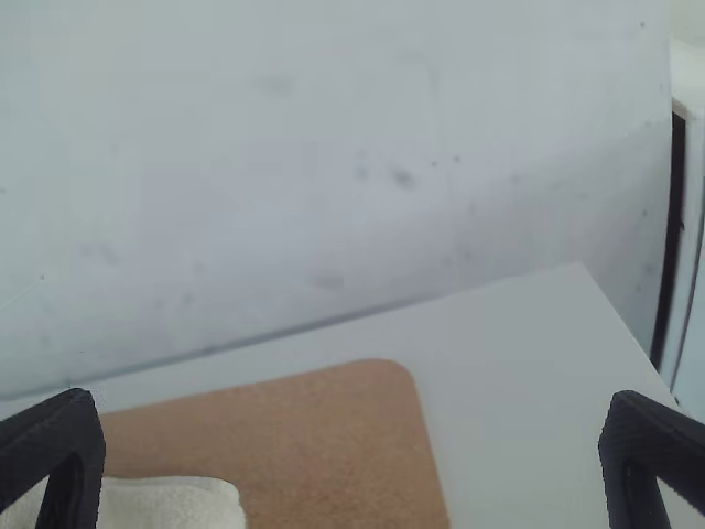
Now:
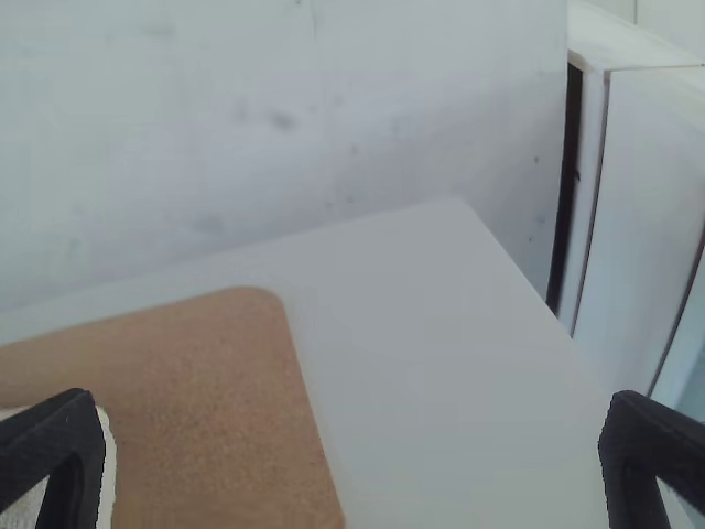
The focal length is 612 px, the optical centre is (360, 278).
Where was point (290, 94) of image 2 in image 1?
[407, 153]
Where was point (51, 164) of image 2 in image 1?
[162, 220]
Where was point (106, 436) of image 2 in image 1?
[234, 510]
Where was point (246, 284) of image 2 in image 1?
[374, 357]
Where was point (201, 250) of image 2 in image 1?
[319, 307]
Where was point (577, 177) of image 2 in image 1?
[682, 228]
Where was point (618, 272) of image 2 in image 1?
out of view
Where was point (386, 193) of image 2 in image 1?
[502, 250]
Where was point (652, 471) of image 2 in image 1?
on the gripper
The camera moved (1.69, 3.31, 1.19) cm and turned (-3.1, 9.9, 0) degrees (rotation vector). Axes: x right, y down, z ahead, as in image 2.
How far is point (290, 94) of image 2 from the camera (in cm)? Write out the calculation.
Match in image 1: (407, 153)
Lens distortion: too large to triangulate
Depth ≈ 71.5 cm
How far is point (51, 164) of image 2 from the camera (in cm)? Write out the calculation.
Match in image 1: (162, 220)
Lens distortion: too large to triangulate
Depth ≈ 66.1 cm
